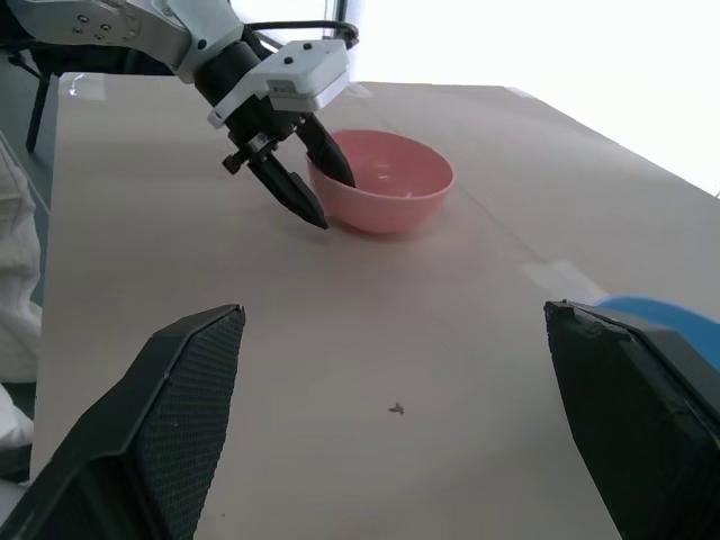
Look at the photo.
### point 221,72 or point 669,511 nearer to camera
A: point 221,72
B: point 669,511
B

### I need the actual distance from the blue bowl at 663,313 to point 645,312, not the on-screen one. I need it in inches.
0.5 inches

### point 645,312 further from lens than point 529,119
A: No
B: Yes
A

